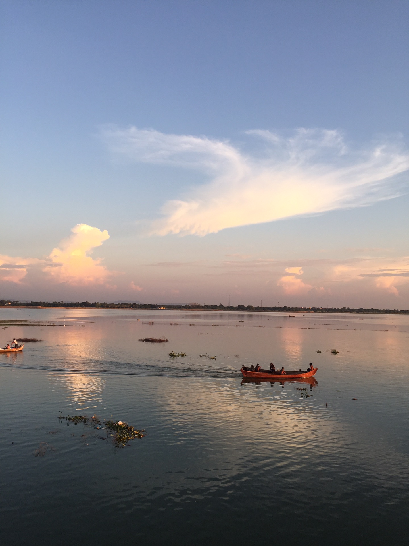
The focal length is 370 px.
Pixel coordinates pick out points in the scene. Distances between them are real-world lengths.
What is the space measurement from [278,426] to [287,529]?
15.2 m

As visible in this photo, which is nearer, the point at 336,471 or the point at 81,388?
the point at 336,471

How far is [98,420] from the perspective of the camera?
109ft

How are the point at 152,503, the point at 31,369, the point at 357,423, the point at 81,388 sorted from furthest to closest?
the point at 31,369 > the point at 81,388 > the point at 357,423 > the point at 152,503

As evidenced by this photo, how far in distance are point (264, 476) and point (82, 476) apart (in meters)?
11.3

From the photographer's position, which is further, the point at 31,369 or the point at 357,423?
the point at 31,369

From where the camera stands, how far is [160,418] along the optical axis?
3466 cm

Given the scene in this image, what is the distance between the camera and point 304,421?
1393 inches

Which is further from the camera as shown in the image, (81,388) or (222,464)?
(81,388)

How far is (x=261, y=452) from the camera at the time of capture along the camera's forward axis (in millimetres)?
27250

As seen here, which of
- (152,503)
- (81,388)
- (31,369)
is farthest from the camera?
(31,369)

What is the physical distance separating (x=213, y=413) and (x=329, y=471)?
14164 mm

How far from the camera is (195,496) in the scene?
68.5ft

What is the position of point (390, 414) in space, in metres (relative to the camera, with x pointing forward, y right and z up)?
(38.34, 19.21, -14.57)

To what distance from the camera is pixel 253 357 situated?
75000 millimetres

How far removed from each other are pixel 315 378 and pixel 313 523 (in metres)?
40.3

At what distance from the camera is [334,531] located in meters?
18.4

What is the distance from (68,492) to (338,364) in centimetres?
6056

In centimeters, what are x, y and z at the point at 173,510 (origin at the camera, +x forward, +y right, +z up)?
(1952, -165, -1249)

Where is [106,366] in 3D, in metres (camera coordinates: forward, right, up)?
(62.06, -16.41, -15.55)

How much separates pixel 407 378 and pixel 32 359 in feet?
205

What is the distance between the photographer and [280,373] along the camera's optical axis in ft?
184

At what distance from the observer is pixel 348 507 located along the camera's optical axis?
67.0 ft
